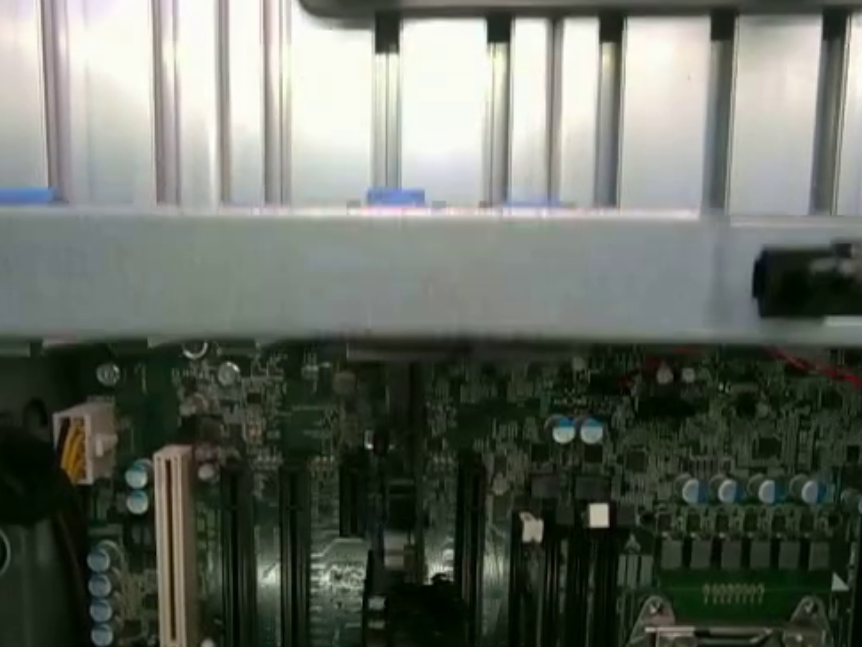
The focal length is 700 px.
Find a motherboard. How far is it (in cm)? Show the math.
Position in the image: (647, 511)
Opposite edges: (91, 530), (857, 547)
Size in the image = sqrt((857 - 91)^2 + (547 - 530)^2) = 766 px
True size ≈ 27.1 cm
Distance from the camera = focal length * true size / size in the image = 700 * 27.1 / 766 = 24.8 cm
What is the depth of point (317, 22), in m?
0.244
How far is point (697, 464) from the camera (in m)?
0.242
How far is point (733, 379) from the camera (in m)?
0.239
